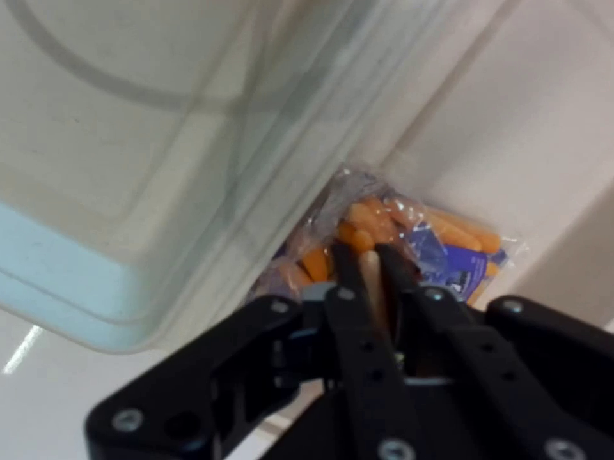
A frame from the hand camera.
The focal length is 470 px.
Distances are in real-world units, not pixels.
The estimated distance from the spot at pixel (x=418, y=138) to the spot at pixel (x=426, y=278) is 6 cm.
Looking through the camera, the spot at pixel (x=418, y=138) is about 19 cm away.
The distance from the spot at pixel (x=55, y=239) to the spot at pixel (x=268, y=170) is 10 cm.
